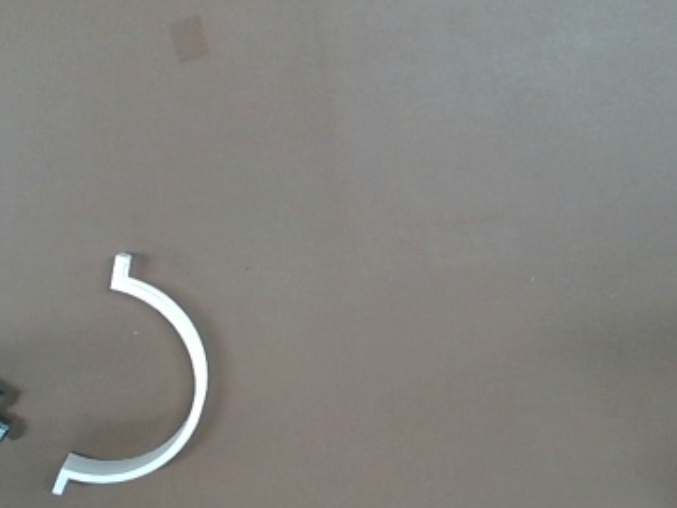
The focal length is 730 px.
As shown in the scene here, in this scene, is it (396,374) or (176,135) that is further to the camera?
(396,374)

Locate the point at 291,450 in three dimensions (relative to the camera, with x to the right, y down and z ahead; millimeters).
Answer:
(-38, 155, 574)

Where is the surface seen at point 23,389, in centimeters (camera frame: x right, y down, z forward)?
(-24.7, 10.7, 54.8)

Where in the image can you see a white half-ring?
[200,378]

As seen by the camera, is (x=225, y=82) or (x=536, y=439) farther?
(x=536, y=439)

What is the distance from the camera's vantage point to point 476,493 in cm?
59.3

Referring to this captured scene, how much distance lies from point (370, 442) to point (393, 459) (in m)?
0.023

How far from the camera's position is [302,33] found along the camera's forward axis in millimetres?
539

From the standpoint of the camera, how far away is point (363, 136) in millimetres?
552

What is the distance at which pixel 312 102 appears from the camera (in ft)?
1.789

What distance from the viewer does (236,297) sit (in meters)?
0.556

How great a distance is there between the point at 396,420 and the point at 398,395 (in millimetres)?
20

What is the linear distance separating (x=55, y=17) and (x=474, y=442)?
1.492 feet

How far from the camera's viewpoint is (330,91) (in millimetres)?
546

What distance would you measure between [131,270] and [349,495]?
248mm

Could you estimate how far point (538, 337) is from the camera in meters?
0.582

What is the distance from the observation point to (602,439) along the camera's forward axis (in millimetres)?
598
